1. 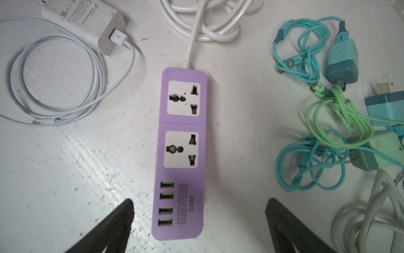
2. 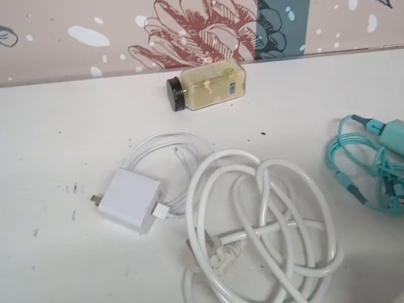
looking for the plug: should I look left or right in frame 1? Right
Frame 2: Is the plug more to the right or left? Left
